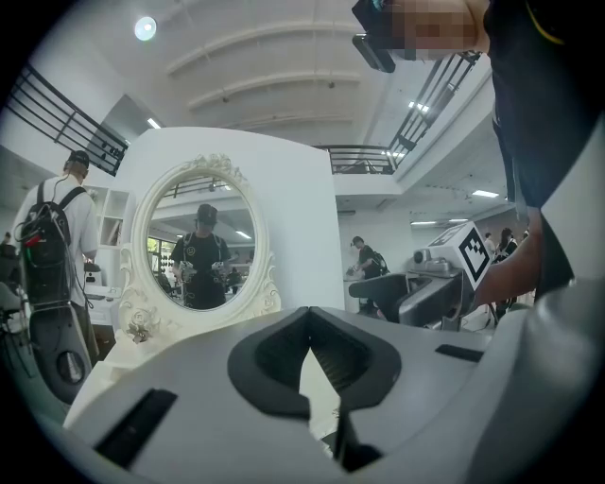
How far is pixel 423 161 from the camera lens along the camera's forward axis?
1.973 meters

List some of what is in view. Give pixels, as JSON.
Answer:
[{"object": "oval mirror", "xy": [199, 245]}]

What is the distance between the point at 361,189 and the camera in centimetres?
277.6

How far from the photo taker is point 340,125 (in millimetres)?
4060

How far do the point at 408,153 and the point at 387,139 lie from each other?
1097 mm

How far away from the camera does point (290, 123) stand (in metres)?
4.113

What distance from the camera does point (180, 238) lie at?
467mm

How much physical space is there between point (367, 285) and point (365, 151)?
396.7 cm

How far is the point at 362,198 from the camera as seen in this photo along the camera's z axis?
3043mm

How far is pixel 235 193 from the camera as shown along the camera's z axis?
0.641 metres

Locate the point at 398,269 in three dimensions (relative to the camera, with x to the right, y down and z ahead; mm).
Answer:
(2732, 881, 3698)

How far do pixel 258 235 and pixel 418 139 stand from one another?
3.670 meters

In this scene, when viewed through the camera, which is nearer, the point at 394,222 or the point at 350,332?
the point at 350,332

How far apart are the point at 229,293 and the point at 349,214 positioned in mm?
3790

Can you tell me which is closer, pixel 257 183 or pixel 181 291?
pixel 181 291

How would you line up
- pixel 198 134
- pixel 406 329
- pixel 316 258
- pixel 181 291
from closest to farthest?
pixel 406 329 → pixel 181 291 → pixel 316 258 → pixel 198 134

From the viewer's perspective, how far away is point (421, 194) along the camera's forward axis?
2858mm

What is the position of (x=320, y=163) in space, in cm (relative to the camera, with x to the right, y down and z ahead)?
(13.5, -64.8, 111.4)
